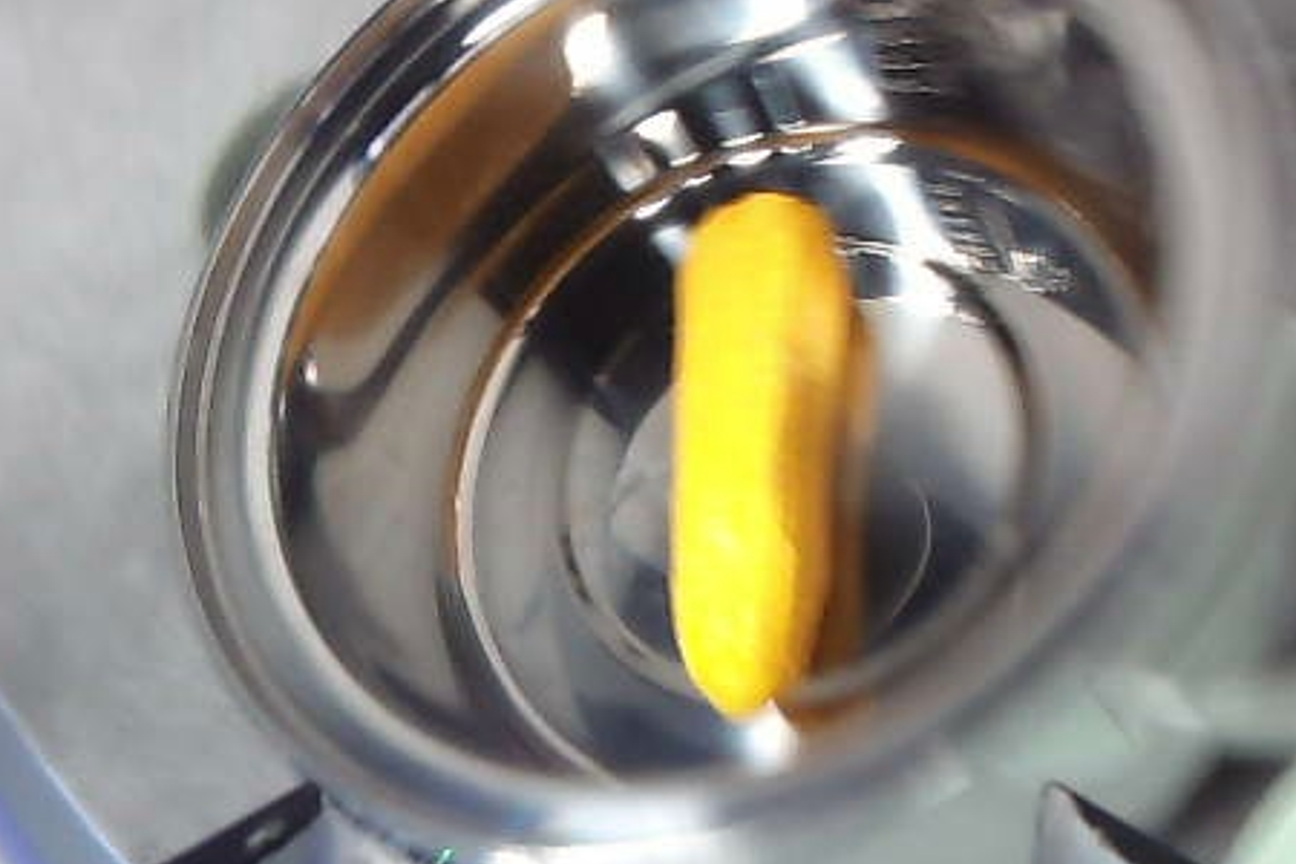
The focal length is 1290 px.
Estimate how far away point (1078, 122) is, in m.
0.289
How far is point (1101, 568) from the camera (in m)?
0.205
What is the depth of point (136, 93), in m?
0.593
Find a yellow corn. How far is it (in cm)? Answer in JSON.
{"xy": [756, 485], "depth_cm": 29.2}
